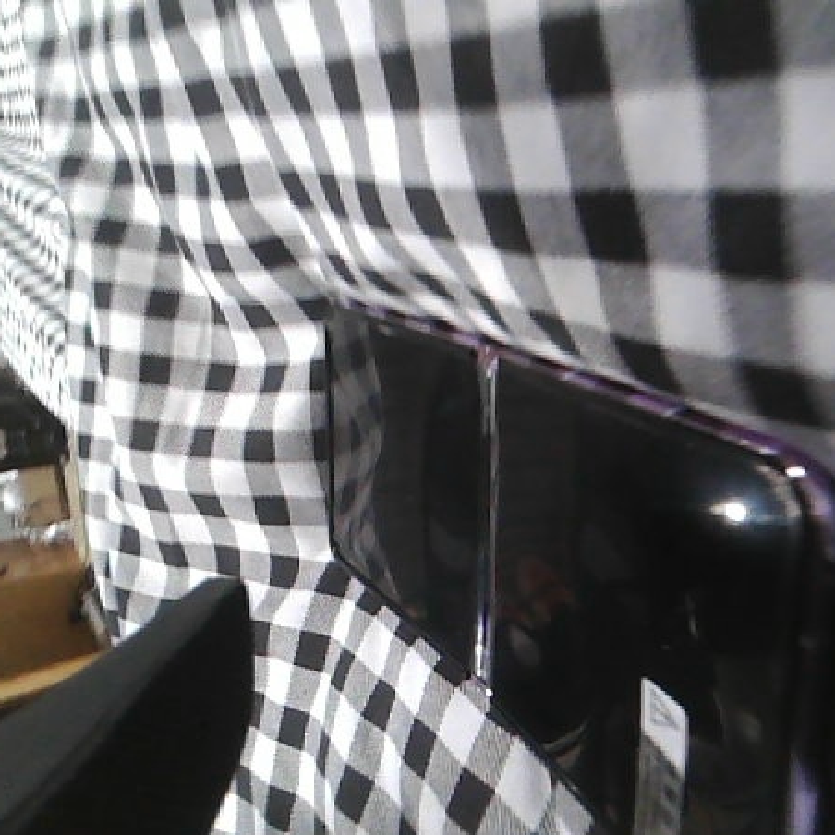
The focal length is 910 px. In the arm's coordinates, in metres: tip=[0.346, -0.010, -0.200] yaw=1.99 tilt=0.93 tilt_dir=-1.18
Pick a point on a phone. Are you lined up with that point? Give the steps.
Phone: pixel (630, 610)
Spot straight below the gripper: (659, 595)
Gap right in the image ≈ -0.006 m
Gap up in the image ≈ -0.006 m
Image right, in the arm's axes = (cos(yaw), sin(yaw)) = (cos(1.99), sin(1.99)) = (-0.407, 0.913)
Image up, in the arm's axes = (-sin(yaw), cos(yaw)) = (-0.913, -0.407)
Move = gap right × image right + gap up × image up = -0.006 × (-0.407, 0.913) + (-0.006) × (-0.913, -0.407) = (0.008, -0.003) m
Goal = tip + move = (0.346, -0.010) + (0.008, -0.003) = (0.354, -0.013) m
Length of the move = √(0.008² + (-0.003)²) = 0.009 m
Lined up (within 0.02 m)? 0.009 < 0.02, so yes
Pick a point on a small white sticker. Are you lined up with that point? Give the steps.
Small white sticker: pixel (660, 738)
Spot straight below the gripper: (659, 595)
Gap right in the image ≈ 0.003 m
Gap up in the image ≈ -0.023 m
Image right, in the arm's axes = (cos(yaw), sin(yaw)) = (cos(1.99), sin(1.99)) = (-0.407, 0.913)
Image up, in the arm's axes = (-sin(yaw), cos(yaw)) = (-0.913, -0.407)
Move = gap right × image right + gap up × image up = 0.003 × (-0.407, 0.913) + (-0.023) × (-0.913, -0.407) = (0.020, 0.012) m
Goal = tip + move = (0.346, -0.010) + (0.020, 0.012) = (0.366, 0.002) m
Length of the move = √(0.020² + 0.012²) = 0.023 m
Lined up (within 0.02 m)? 0.023 ≥ 0.02, so no
